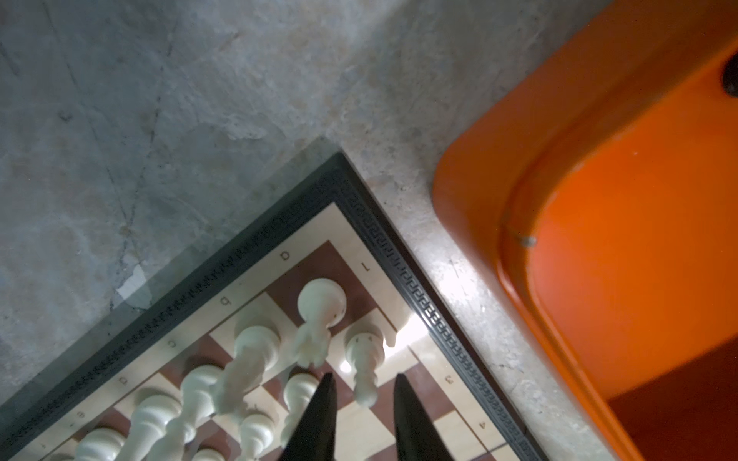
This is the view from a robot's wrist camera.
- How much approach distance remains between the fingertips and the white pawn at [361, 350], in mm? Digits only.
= 10
